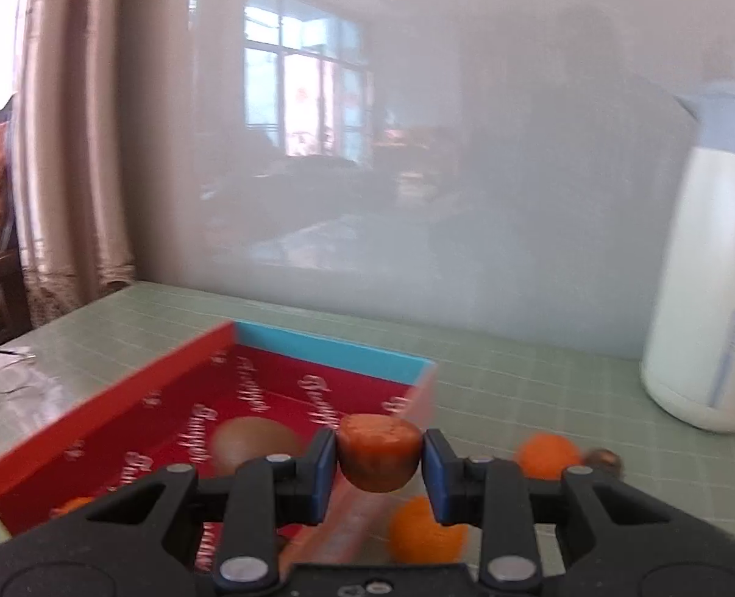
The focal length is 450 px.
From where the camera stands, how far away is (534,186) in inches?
16.12

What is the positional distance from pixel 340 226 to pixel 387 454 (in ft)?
1.38

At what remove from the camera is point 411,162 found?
1.513 feet

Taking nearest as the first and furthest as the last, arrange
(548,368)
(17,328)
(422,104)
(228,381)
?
(228,381) → (548,368) → (422,104) → (17,328)

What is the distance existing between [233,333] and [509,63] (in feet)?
1.16

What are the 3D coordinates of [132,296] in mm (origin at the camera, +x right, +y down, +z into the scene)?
(-332, -8, 584)

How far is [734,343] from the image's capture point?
0.24 m

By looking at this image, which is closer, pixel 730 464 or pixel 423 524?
pixel 423 524

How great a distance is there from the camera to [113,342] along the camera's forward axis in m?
0.44

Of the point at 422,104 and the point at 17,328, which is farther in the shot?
the point at 17,328

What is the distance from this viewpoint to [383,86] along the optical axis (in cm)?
45.0

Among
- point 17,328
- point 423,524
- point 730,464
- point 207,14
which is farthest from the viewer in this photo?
point 17,328

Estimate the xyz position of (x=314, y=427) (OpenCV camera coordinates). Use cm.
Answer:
(-3.7, 8.8, 30.3)

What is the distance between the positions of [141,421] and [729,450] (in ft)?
1.37

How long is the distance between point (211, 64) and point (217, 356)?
1.423 feet

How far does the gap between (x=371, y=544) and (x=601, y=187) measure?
0.36 meters

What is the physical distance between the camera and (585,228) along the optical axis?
396mm

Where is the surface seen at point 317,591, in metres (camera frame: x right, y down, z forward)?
(-0.007, 0.038, 0.051)

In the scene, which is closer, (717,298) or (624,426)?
(717,298)

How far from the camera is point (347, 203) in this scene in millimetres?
509

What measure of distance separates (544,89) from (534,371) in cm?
26.4

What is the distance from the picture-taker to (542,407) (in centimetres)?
32.2

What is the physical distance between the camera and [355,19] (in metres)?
0.44
